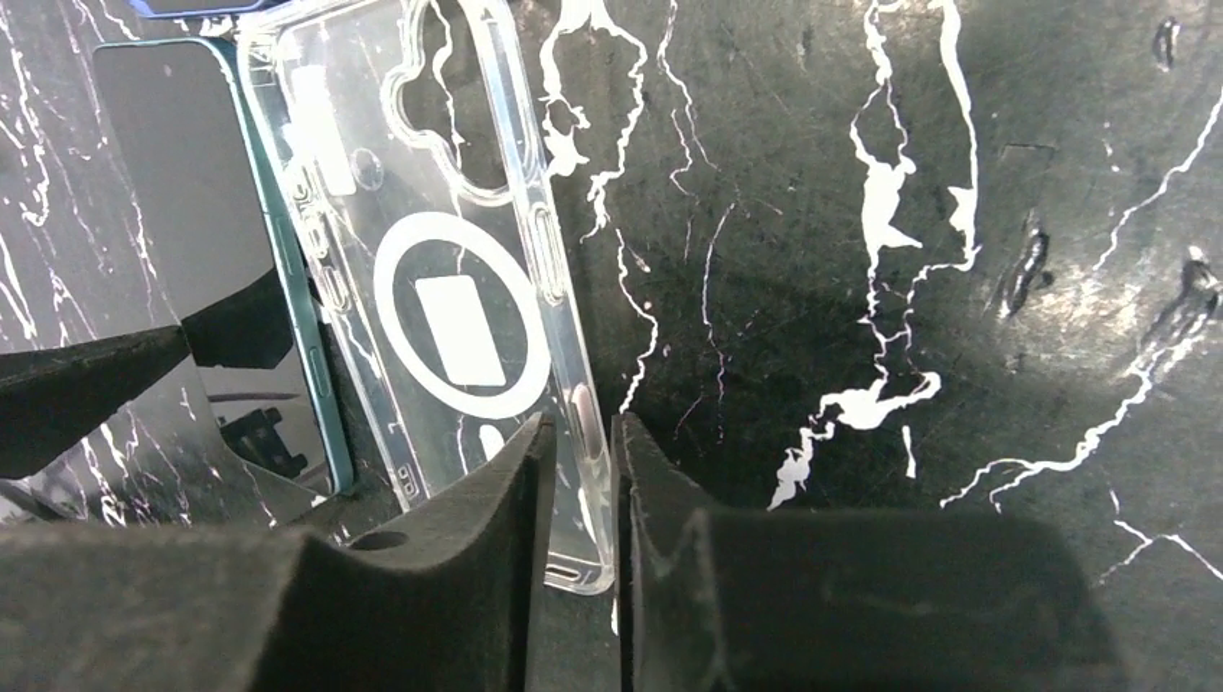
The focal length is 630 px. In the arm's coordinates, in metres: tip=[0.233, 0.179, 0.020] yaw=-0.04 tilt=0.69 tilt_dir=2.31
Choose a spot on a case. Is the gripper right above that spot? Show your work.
Case: at (446, 290)
Going straight down, the gripper lands at: (586, 420)
Error right in the picture ≈ -0.043 m
Error up in the picture ≈ 0.026 m
Picture right, in the arm's axes = (cos(yaw), sin(yaw)) = (cos(-0.04), sin(-0.04)) = (0.999, -0.040)
Picture up, in the arm's axes = (-sin(yaw), cos(yaw)) = (0.040, 0.999)
Move = error right × picture right + error up × picture up = -0.043 × (0.999, -0.040) + 0.026 × (0.040, 0.999) = (-0.042, 0.028) m
Goal = tip + move = (0.233, 0.179) + (-0.042, 0.028) = (0.191, 0.207) m
Distance to move = √((-0.042)² + 0.028²) = 0.050 m
Lined up (within 0.02 m)? 0.050 ≥ 0.02, so no
